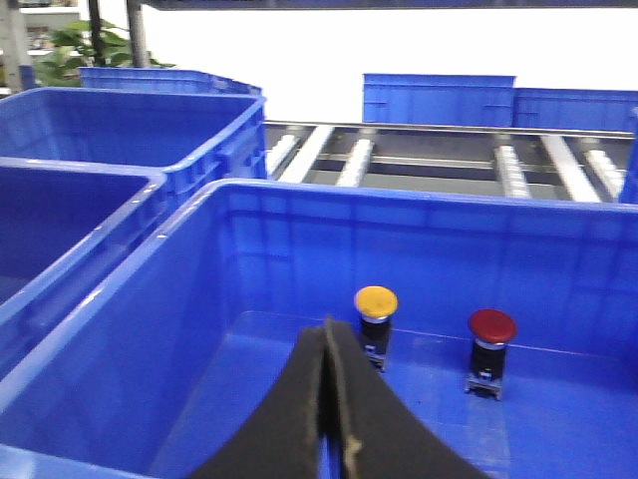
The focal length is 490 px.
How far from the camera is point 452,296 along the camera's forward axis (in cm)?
47.6

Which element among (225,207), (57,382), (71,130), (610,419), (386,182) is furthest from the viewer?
(386,182)

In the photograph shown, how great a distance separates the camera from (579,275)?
1.420ft

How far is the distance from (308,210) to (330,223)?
0.024 metres

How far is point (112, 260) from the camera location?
16.01 inches

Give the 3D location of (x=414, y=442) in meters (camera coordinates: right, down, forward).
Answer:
(0.013, 0.030, 0.069)

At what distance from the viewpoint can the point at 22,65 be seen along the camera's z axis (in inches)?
61.51

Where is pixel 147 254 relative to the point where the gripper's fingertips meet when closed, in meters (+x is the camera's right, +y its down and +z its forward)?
(-0.132, -0.013, 0.248)

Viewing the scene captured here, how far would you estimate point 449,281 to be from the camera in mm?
468

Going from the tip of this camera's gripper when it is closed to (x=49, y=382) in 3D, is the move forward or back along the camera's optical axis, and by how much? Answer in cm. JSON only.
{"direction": "forward", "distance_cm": 15.0}

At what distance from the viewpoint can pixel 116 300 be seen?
324mm

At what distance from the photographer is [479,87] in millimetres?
1155

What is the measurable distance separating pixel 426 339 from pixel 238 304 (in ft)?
0.665

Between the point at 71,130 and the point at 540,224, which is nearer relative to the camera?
the point at 540,224

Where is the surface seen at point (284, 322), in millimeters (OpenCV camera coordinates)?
(-41, 101, 527)

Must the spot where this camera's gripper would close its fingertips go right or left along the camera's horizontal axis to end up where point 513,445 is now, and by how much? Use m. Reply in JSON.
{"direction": "right", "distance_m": 0.147}

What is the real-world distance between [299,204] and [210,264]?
103 millimetres

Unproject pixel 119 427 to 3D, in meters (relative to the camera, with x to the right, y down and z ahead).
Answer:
(-0.140, 0.136, 0.337)

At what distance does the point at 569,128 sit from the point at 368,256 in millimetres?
1061

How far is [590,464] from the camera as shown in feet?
1.191

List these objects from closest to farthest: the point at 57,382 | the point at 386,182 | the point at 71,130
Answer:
the point at 57,382 < the point at 71,130 < the point at 386,182

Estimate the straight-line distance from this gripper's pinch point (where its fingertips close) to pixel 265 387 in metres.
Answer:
0.353

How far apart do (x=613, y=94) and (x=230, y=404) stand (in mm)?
1253

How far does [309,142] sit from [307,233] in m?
0.489

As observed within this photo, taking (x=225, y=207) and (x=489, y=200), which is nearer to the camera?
(x=489, y=200)

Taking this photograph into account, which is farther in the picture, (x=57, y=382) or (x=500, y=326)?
(x=500, y=326)

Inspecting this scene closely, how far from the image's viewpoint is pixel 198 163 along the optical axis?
55.0 centimetres
